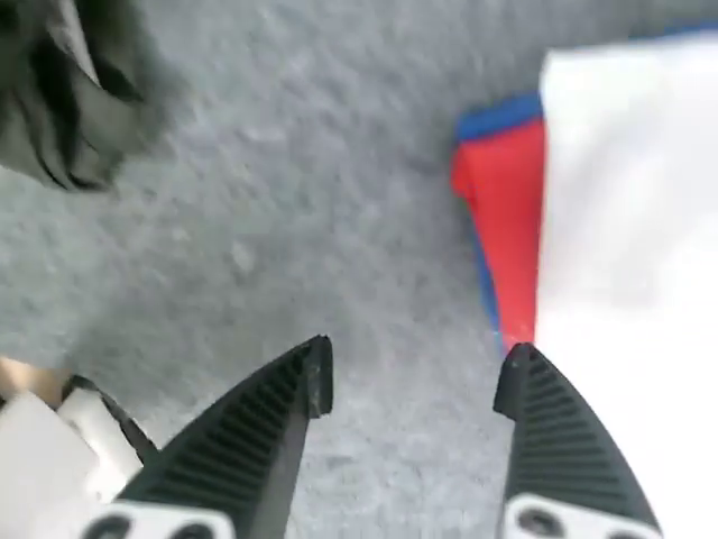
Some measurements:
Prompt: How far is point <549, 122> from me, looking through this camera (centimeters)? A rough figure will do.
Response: Somewhere near 12 cm.

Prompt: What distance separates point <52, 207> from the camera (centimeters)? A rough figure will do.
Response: About 18 cm from the camera.

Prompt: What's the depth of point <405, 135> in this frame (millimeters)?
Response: Depth: 175 mm.

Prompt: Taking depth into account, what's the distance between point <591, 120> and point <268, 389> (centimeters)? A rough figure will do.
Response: Straight line: 10 cm.

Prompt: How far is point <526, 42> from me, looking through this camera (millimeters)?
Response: Maybe 164 mm.

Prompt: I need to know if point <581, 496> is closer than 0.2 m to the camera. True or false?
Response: true

